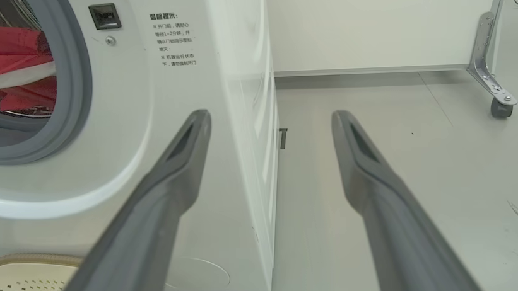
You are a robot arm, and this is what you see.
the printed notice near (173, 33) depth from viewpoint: 0.231 metres
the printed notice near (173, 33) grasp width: 0.030 metres
